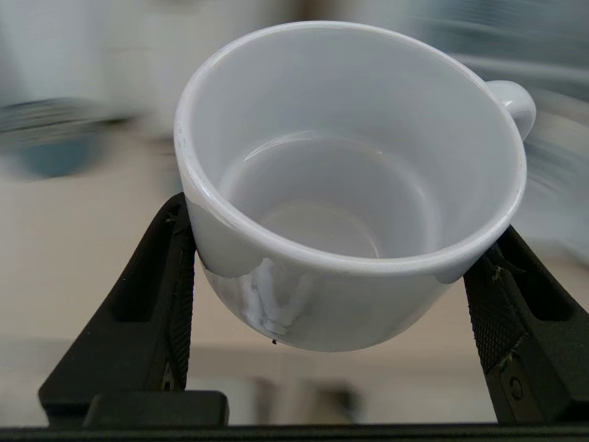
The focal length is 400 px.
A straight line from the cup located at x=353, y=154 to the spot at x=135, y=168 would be 49.7 centimeters long.
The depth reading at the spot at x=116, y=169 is 55.7 centimeters.
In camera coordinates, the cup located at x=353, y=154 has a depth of 13.4 centimeters.
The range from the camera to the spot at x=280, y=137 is 12.9 centimeters.
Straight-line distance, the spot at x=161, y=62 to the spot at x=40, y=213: 23.7 centimeters.
